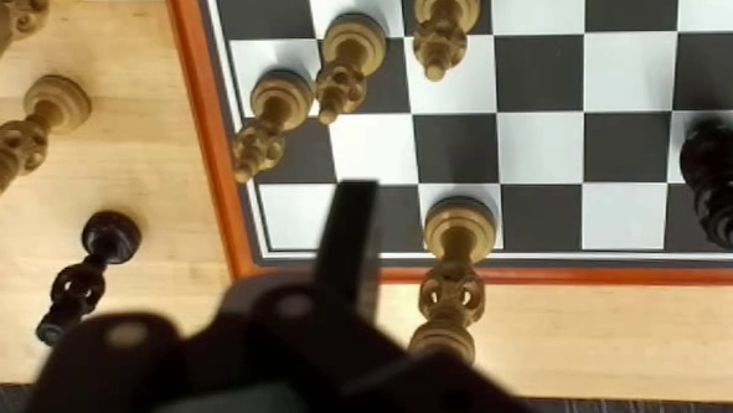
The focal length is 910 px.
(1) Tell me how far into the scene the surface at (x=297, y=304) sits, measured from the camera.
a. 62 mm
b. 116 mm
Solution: b
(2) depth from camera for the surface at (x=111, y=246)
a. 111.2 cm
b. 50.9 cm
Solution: b
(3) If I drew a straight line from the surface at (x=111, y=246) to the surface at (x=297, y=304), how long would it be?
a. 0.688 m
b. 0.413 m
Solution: b
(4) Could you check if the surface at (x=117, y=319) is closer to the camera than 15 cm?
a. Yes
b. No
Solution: a
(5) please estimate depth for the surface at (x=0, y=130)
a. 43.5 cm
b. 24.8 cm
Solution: a
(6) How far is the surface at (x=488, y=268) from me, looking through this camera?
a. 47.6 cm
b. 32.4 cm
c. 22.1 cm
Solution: a
